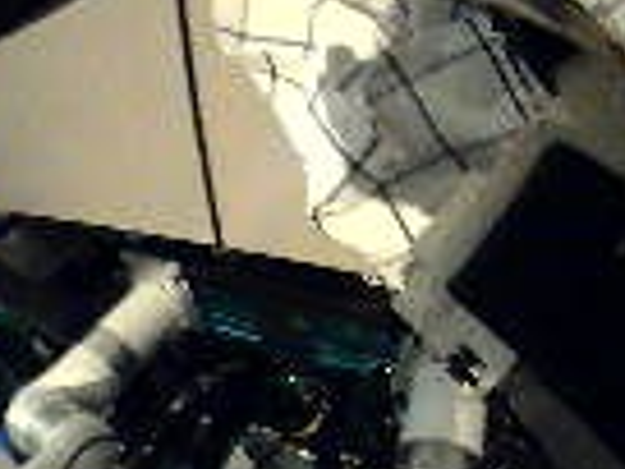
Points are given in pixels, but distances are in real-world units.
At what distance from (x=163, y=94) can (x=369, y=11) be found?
0.207 metres

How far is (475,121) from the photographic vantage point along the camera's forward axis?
20.8 centimetres

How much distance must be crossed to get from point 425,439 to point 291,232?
0.250 meters

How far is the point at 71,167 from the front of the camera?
42.1cm

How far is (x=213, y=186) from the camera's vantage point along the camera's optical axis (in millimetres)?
351

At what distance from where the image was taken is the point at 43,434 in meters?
0.281

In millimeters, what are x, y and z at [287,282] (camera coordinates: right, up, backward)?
(-34, -63, -459)

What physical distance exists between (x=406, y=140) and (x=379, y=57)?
0.058 m

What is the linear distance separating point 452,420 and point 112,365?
0.437 metres

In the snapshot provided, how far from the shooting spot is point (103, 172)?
0.400 metres

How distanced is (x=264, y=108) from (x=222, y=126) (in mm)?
47

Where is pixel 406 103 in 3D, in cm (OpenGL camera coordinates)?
(6.1, 8.7, -22.2)

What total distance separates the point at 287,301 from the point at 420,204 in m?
0.273

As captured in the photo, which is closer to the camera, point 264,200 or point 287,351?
point 264,200

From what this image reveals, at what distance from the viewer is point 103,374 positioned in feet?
1.295

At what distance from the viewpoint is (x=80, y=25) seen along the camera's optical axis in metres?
0.308

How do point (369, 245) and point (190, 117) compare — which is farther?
point (190, 117)

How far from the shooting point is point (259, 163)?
1.044 ft

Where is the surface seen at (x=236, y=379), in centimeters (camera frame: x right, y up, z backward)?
(-14.6, -27.5, -61.8)

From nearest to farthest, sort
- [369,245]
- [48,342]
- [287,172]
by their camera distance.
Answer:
[369,245], [287,172], [48,342]

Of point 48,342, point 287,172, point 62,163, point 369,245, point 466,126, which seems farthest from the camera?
point 48,342

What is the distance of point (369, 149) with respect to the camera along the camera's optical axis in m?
0.212

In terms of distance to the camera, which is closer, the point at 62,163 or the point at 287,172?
the point at 287,172
